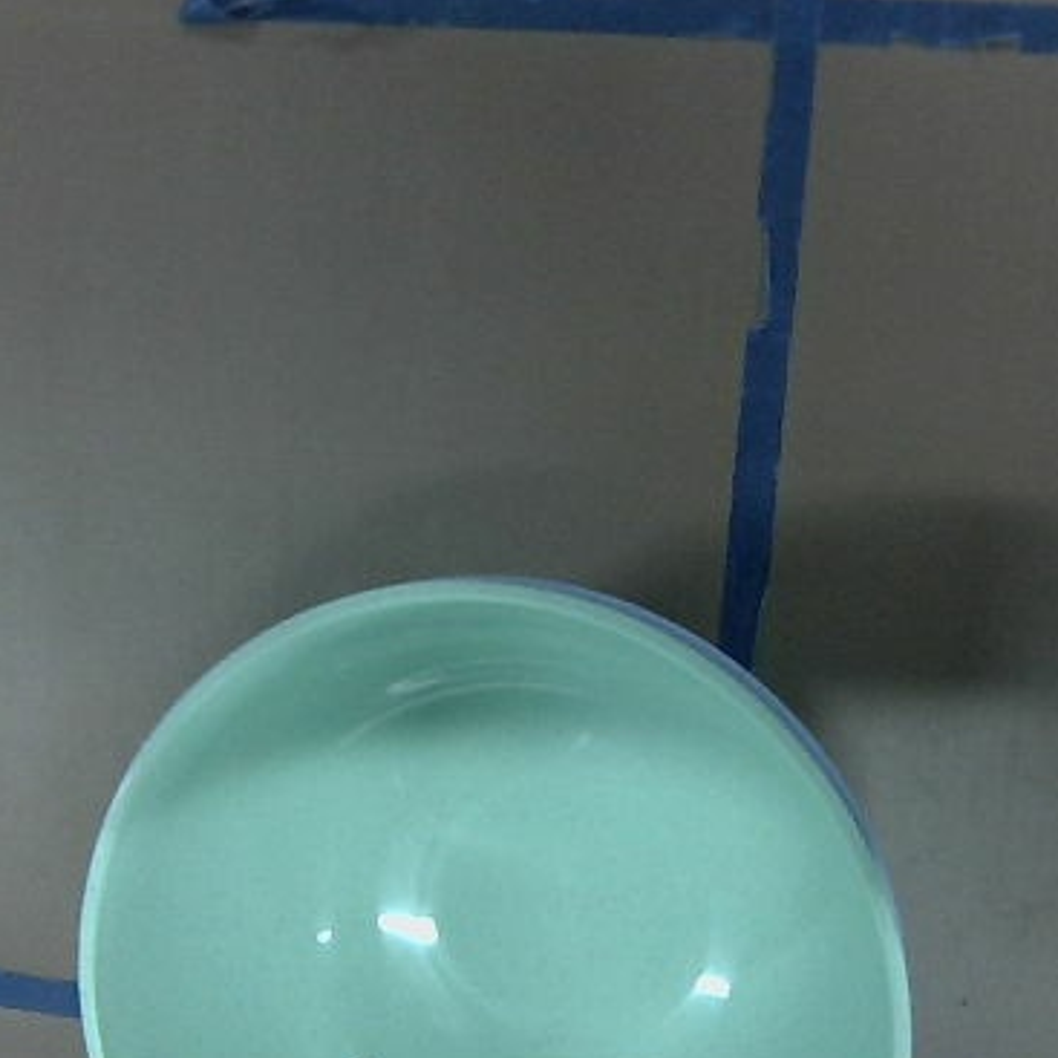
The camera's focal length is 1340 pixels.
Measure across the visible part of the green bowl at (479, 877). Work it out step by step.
Actual size ≈ 14.8 cm
Edges: (82, 977), (903, 977)
Size in pixels = 903 − 82 = 821 px
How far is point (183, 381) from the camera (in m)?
0.314
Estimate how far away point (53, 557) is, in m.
0.324
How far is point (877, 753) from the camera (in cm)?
30.0
